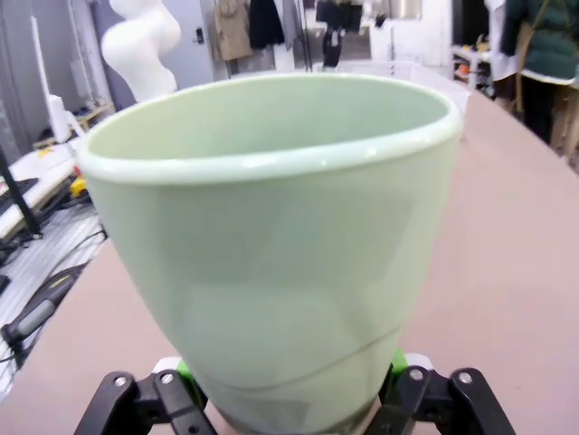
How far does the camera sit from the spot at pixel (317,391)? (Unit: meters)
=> 0.075
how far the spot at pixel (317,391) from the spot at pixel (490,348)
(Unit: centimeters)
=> 16.5
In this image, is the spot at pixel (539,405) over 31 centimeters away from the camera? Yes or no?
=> no
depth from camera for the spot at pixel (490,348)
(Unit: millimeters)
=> 178
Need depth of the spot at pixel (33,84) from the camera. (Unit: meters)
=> 2.025
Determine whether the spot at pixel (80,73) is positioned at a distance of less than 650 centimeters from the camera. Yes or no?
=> yes
